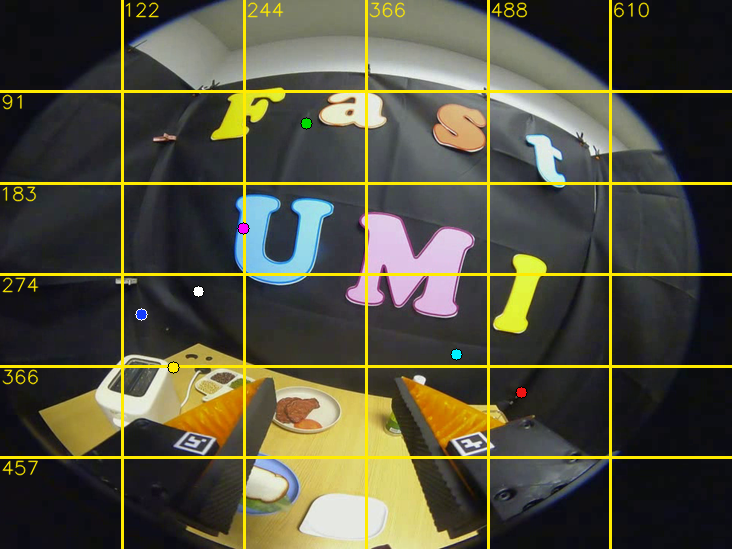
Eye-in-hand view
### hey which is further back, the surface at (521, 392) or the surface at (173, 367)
surface at (521, 392)

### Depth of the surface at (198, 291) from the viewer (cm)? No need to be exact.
78

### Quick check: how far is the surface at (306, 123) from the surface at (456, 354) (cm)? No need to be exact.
105

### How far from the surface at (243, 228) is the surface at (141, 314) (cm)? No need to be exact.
69

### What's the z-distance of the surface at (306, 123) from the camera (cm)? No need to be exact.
73

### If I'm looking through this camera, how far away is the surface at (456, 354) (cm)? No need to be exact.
74

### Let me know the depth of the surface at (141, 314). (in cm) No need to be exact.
76

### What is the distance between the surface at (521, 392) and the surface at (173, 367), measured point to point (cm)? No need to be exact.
126

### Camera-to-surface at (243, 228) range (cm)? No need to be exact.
75

